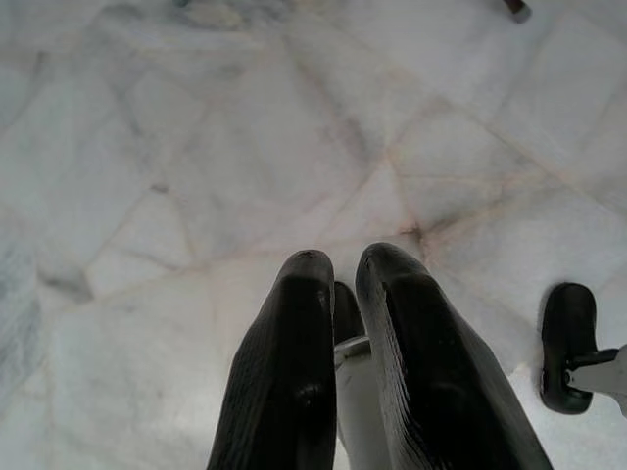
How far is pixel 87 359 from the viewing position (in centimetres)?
71.3

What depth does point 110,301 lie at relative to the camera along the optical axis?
72.0cm

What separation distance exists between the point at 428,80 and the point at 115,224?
633mm

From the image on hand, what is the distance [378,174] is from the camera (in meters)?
0.699

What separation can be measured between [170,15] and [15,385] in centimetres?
78.3

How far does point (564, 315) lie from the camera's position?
61.0 centimetres

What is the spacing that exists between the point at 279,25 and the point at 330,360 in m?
0.817

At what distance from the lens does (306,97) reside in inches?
28.74

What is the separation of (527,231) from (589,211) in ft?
0.344

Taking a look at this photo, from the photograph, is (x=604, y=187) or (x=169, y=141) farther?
(x=169, y=141)

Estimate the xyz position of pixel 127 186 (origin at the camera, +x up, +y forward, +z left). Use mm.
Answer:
(96, 748, 359)

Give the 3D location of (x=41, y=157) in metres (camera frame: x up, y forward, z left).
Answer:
(0.165, 0.808, 0.566)

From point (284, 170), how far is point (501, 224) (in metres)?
0.384

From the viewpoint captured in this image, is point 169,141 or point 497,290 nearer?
point 497,290

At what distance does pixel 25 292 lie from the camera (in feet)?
2.432

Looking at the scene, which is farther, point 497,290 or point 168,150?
point 168,150

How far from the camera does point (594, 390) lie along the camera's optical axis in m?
0.545

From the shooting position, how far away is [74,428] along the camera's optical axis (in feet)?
2.300

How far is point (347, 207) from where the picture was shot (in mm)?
697

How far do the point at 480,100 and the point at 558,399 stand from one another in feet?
1.657

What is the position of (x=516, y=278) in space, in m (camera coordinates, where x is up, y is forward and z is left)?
(-0.068, 0.653, -0.328)
